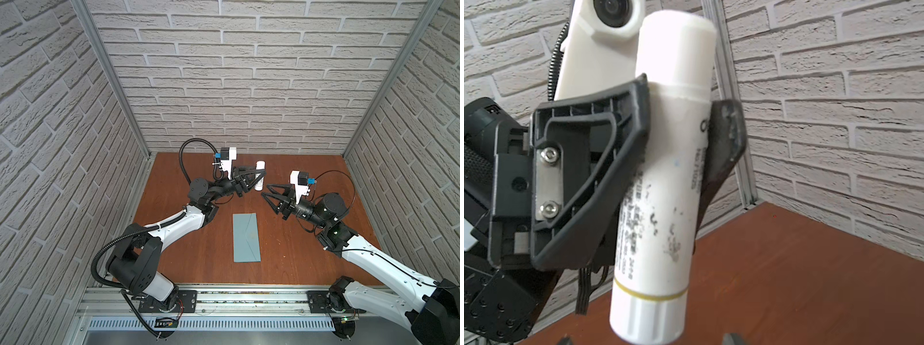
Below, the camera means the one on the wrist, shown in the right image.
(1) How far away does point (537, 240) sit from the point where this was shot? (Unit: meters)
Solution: ~0.119 meters
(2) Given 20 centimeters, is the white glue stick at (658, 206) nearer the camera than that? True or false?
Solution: True
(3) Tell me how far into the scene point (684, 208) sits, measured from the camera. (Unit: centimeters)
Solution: ~9.4 centimeters
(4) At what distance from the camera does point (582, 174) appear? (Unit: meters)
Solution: ~0.127 meters
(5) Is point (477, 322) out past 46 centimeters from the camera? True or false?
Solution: False
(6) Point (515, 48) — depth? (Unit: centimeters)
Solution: ~58.4 centimeters
